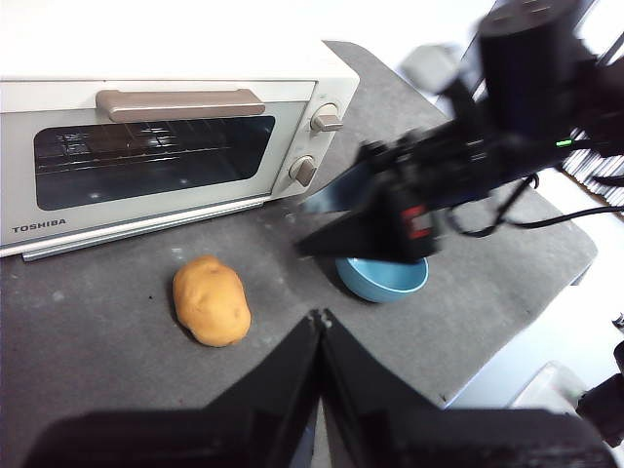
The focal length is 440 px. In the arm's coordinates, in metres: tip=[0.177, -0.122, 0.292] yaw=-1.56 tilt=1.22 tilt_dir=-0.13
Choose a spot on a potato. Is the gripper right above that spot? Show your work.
Potato: at (209, 294)
Spot straight below the gripper: below the picture
Gap right in the picture ≈ -0.025 m
Gap up in the picture ≈ 0.192 m
Picture right, in the arm's axes = (cos(yaw), sin(yaw)) = (cos(-1.56), sin(-1.56)) = (0.011, -1.000)
Picture up, in the arm's axes = (-sin(yaw), cos(yaw)) = (1.000, 0.011)
Move = gap right × picture right + gap up × picture up = -0.025 × (0.011, -1.000) + 0.192 × (1.000, 0.011) = (0.192, 0.027) m
Target = tip + move = (0.177, -0.122) + (0.192, 0.027) = (0.369, -0.095) m
Length of the move = √(0.192² + 0.027²) = 0.194 m
Lined up (within 0.02 m)? 0.194 ≥ 0.02, so no
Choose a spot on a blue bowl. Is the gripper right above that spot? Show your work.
Blue bowl: at (361, 277)
Spot straight below the gripper: below the picture
Gap right in the picture ≈ 0.134 m
Gap up in the picture ≈ 0.265 m
Picture right, in the arm's axes = (cos(yaw), sin(yaw)) = (cos(-1.56), sin(-1.56)) = (0.011, -1.000)
Picture up, in the arm's axes = (-sin(yaw), cos(yaw)) = (1.000, 0.011)
Move = gap right × picture right + gap up × picture up = 0.134 × (0.011, -1.000) + 0.265 × (1.000, 0.011) = (0.266, -0.131) m
Target = tip + move = (0.177, -0.122) + (0.266, -0.131) = (0.443, -0.253) m
Length of the move = √(0.266² + (-0.131)²) = 0.297 m
Lined up (within 0.02 m)? 0.297 ≥ 0.02, so no
